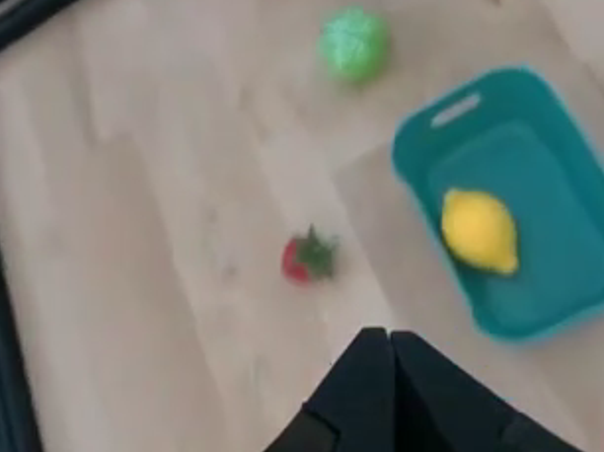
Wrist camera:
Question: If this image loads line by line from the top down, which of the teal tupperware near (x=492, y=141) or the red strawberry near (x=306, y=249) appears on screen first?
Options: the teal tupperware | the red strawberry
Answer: the teal tupperware

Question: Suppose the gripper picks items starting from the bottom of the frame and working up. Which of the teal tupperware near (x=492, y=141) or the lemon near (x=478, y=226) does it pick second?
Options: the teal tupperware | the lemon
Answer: the teal tupperware

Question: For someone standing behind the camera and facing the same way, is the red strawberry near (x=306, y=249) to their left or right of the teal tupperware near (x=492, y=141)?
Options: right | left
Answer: left

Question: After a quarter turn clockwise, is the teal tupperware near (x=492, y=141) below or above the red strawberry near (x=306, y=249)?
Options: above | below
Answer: below

